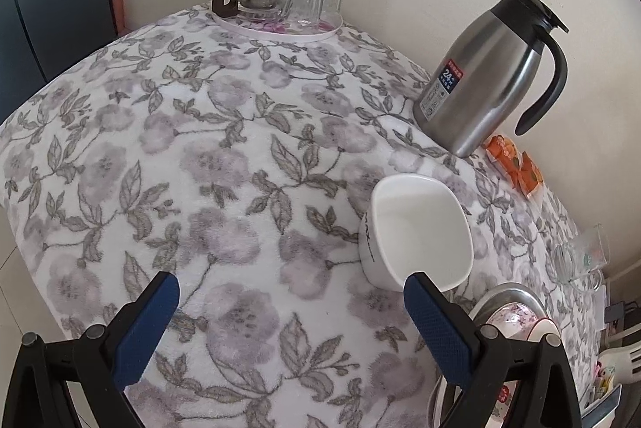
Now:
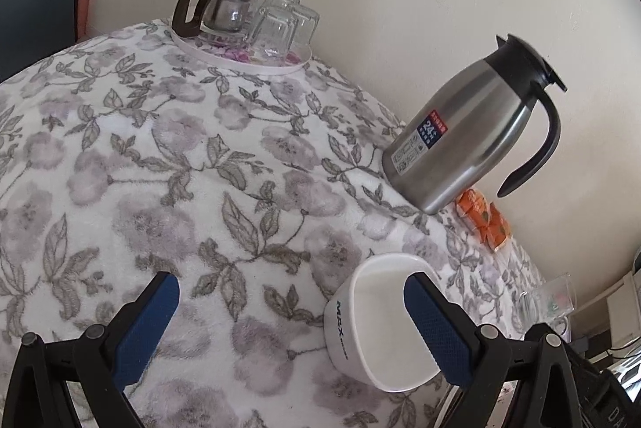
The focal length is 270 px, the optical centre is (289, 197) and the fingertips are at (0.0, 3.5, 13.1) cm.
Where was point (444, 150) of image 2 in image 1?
[464, 94]
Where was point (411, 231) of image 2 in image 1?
[439, 168]
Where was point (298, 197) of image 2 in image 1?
[335, 137]
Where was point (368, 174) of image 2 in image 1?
[398, 120]
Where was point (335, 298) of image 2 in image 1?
[365, 217]
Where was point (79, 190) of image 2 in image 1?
[150, 142]
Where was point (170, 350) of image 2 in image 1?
[226, 258]
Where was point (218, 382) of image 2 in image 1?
[265, 285]
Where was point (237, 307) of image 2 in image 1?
[283, 222]
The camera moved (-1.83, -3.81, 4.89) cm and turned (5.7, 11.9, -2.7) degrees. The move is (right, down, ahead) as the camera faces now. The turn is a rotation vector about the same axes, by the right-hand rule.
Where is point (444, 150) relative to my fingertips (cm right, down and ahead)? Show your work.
In image 1: (464, 94)
Lens distortion: too large to triangulate
Depth ≈ 28.4 cm
Right of the camera ≈ 18.6 cm
Down from the camera ≈ -5.7 cm
From the fingertips = (right, down, depth) - fingertips = (18.6, -5.7, 28.4) - (0.0, 3.5, 13.1) = (18.6, -9.2, 15.3) cm
If I closed now, would that point be between the fingertips? no
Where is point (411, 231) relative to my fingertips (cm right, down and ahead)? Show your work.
In image 1: (439, 168)
Lens distortion: too large to triangulate
Depth ≈ 30.1 cm
Right of the camera ≈ 14.7 cm
Down from the camera ≈ 4.1 cm
From the fingertips = (right, down, depth) - fingertips = (14.7, 4.1, 30.1) - (0.0, 3.5, 13.1) = (14.7, 0.6, 17.0) cm
If I closed now, would that point be between the fingertips? no
